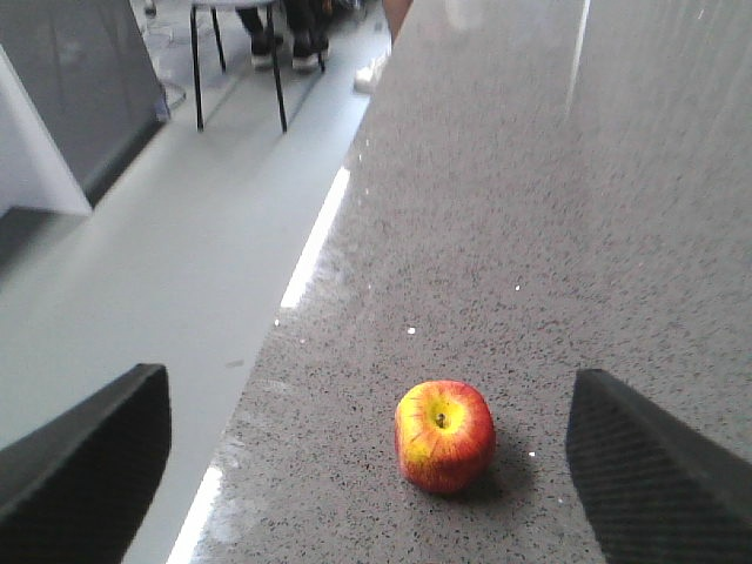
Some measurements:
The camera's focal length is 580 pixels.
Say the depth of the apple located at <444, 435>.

About 37.7 centimetres.

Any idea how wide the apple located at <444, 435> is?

About 6.6 centimetres.

